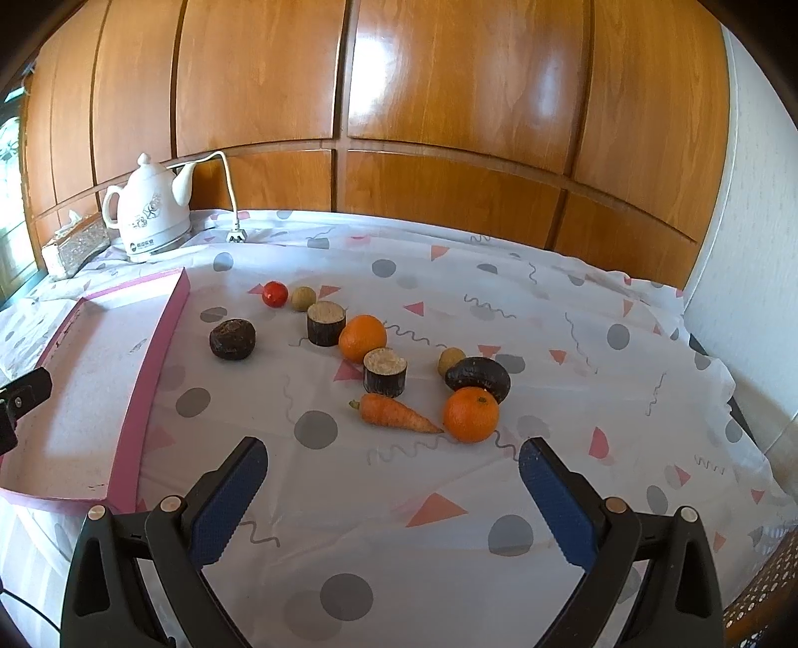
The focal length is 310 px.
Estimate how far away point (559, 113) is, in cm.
32.1
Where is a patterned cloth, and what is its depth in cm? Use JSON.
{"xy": [372, 536], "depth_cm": 14.5}
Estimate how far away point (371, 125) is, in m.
0.389
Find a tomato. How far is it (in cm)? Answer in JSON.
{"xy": [275, 293], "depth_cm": 29.6}
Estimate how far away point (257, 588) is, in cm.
11.1
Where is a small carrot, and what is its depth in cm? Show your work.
Location: (378, 410)
Edges: (349, 401), (437, 426)
Apparent size = √((437 - 349)² + (426 - 401)²) = 91 px
Physical size ≈ 6.5 cm
Distance = focal length · physical size / apparent size = 310 · 6.5 / 91 = 22.1 cm
